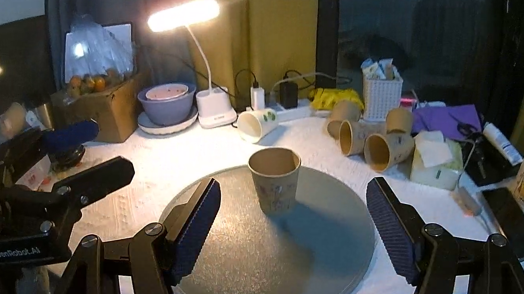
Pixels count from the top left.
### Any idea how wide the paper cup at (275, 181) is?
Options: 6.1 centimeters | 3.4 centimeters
6.1 centimeters

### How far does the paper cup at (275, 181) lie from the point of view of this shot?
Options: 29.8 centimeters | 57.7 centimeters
29.8 centimeters

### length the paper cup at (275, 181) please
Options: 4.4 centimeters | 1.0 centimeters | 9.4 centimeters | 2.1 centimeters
9.4 centimeters

